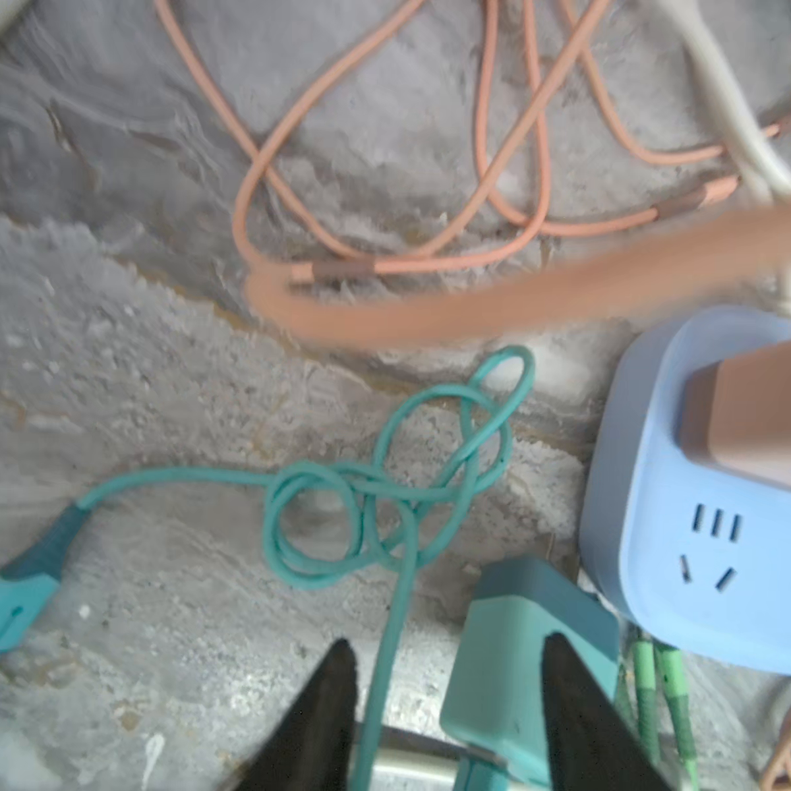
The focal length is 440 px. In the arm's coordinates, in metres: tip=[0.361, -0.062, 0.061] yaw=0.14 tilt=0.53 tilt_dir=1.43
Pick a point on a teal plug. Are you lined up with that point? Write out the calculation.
Teal plug: at (502, 732)
Where the gripper would land: (419, 575)
Offset right in the image ≈ 0.014 m
Offset up in the image ≈ -0.020 m
Image right, in the arm's axes = (cos(yaw), sin(yaw)) = (cos(0.14), sin(0.14)) = (0.990, 0.140)
Image up, in the arm's axes = (-sin(yaw), cos(yaw)) = (-0.140, 0.990)
Move = offset right * image right + offset up * image up = 0.014 * (0.990, 0.140) + (-0.020) * (-0.140, 0.990) = (0.017, -0.018) m
New position = tip + move = (0.361, -0.062) + (0.017, -0.018) = (0.378, -0.080) m
Distance to move = sqrt(0.017^2 + (-0.018)^2) = 0.025 m
Lined up (within 0.02 m)? 0.025 >= 0.02, so no
